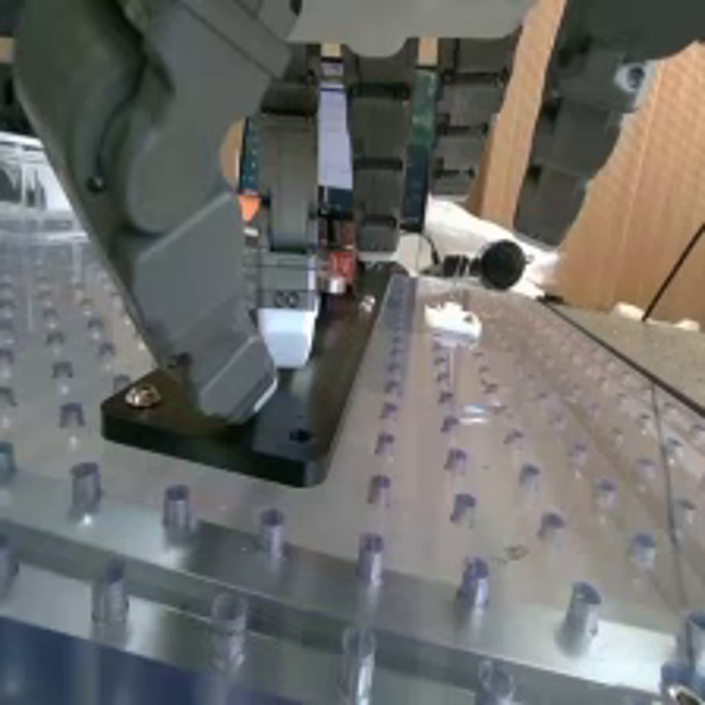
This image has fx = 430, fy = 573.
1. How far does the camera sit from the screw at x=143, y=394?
13.3 centimeters.
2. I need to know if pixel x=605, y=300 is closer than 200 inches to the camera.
Yes.
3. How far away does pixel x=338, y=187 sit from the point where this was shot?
118.4 centimeters.
